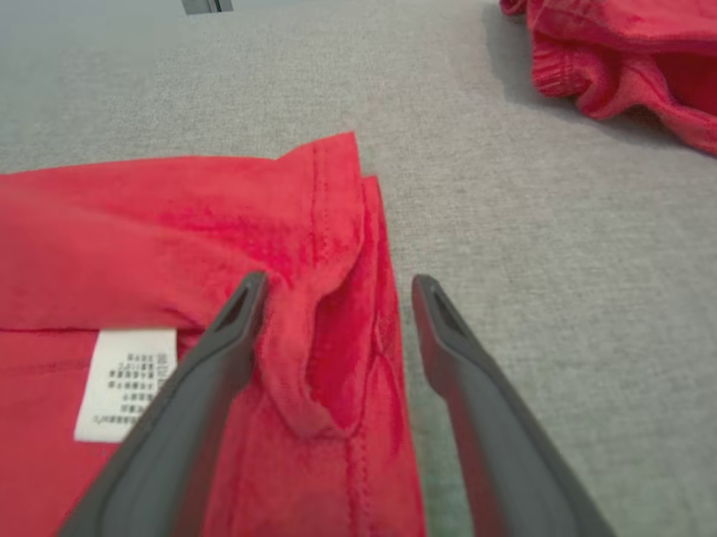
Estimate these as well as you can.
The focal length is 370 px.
- Which has the lower depth value, the point at [260, 397] or the point at [600, 220]? Tell me briefly.
- The point at [260, 397], it seems.
- How far into the scene is the point at [145, 205], counting from the camera? Answer in centimeters. Tell me briefly.
- Around 12.7 cm.
- Seen from the camera, which is farther off, the point at [467, 382] or the point at [300, 219]? Answer in a sentence.
- The point at [300, 219] is further.
- Let me know the depth of the point at [411, 104]. Answer in centimeters. Answer in a sentence.
- It's 17.2 cm away.
- What is the true 3D distance from the point at [600, 220] to the point at [467, 382]? Answer in centimeters. Answer in a sentence.
- My estimate is 9.6 cm.
- From where this photo was taken, how far away is the point at [711, 305]? Answer in centimeters. Tell me briefly.
- Roughly 11.4 cm.
- How far do you reckon the point at [145, 205] is from the point at [300, 219]? Answer in centimeters. Tell me briefly.
- Best guess: 5.8 cm.
